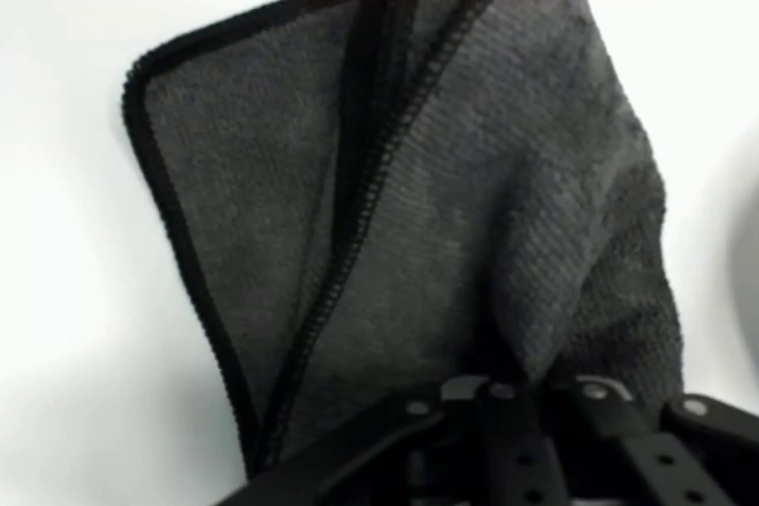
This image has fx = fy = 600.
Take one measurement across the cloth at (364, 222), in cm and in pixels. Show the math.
Real span ≈ 12.8 cm
Edges: (174, 253), (660, 175)
Span in the image = √((660 - 174)² + (253 - 175)²) = 492 px
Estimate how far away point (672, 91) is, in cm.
16.7
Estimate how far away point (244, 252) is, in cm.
16.8
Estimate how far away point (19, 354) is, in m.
0.17
